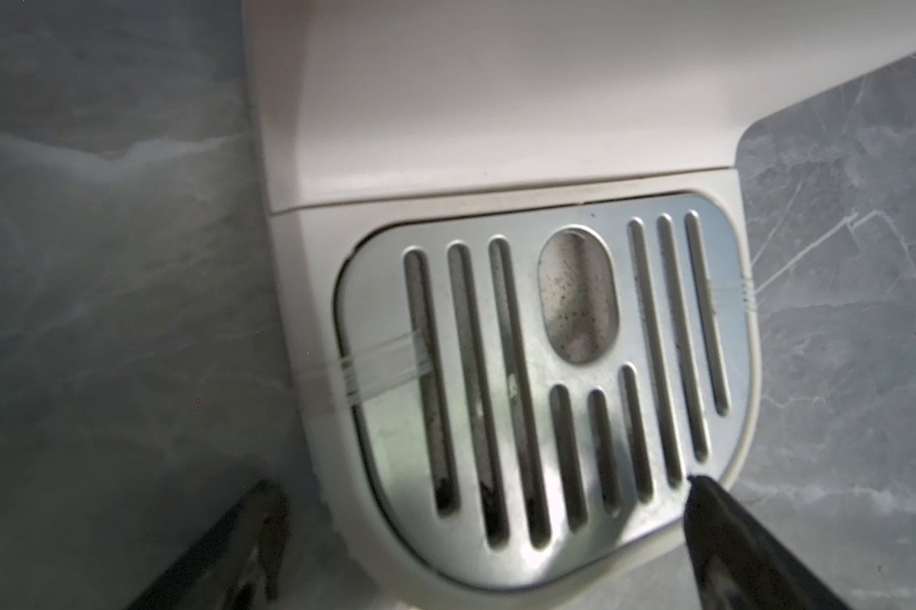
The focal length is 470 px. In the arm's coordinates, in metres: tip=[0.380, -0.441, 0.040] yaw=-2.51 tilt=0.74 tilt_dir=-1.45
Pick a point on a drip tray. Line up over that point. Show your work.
Drip tray: pixel (597, 363)
Spot straight below the gripper: (488, 503)
Offset right in the picture ≈ 0.023 m
Offset up in the picture ≈ 0.025 m
Picture right, in the arm's axes = (cos(yaw), sin(yaw)) = (cos(-2.51), sin(-2.51)) = (-0.807, -0.590)
Picture up, in the arm's axes = (-sin(yaw), cos(yaw)) = (0.590, -0.807)
Move = offset right × picture right + offset up × picture up = 0.023 × (-0.807, -0.590) + 0.025 × (0.590, -0.807) = (-0.004, -0.034) m
Goal = tip + move = (0.380, -0.441) + (-0.004, -0.034) = (0.376, -0.475) m
Length of the move = √((-0.004)² + (-0.034)²) = 0.034 m
Lined up already (within 0.02 m)? 0.034 ≥ 0.02, so no
